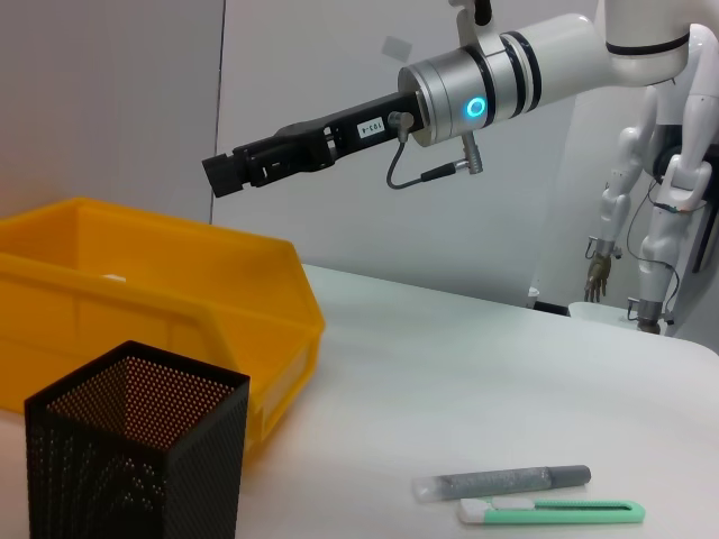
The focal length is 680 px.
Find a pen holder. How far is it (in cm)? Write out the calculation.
Position in the image: (134, 448)
Endpoints: (26, 440), (244, 440)
Apparent size = 244 - 26 = 218 px
Real size ≈ 9.7 cm
Distance = focal length × real size / apparent size = 680 × 9.7 / 218 = 30.3 cm
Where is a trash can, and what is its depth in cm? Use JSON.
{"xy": [167, 292], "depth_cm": 39.5}
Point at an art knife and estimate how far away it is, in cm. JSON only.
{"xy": [555, 513], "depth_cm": 42.8}
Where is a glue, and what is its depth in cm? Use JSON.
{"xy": [504, 482], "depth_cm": 45.1}
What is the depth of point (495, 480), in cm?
45.0
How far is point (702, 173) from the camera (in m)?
1.654
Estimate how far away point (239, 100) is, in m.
0.788
